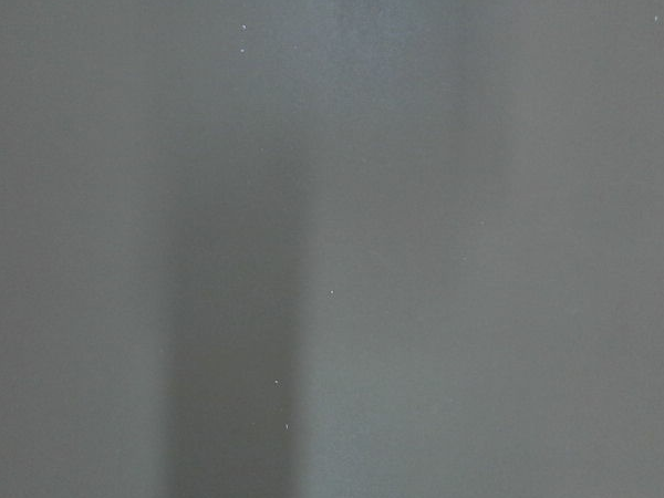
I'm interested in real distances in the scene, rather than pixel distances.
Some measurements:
Operator: So how far is the point at column 480, row 345 from the point at column 422, row 179? A rough figure will do. Write numbers in words.
Robot: Twelve centimetres.
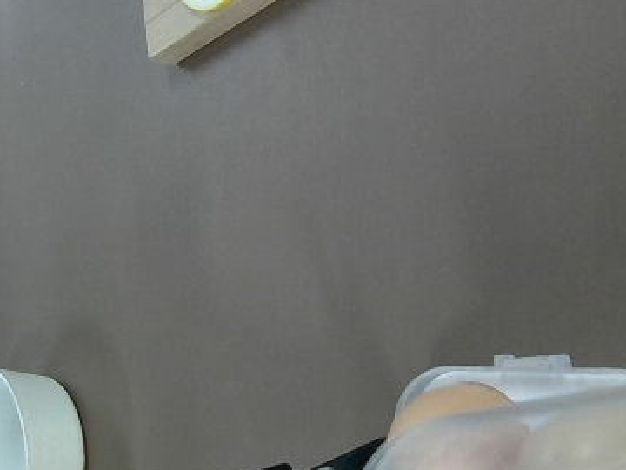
Operator: So how far is the point at column 520, row 366 from the point at column 275, row 209? A rough figure will do. Write numbers in words.
Robot: Fifteen centimetres.
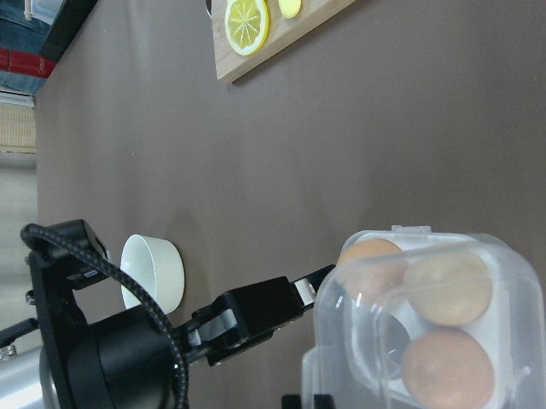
Operator: So how far is the point at column 247, row 141 from the point at column 312, row 105? A rough figure will do. Write numbers in words.
Robot: Ten centimetres.
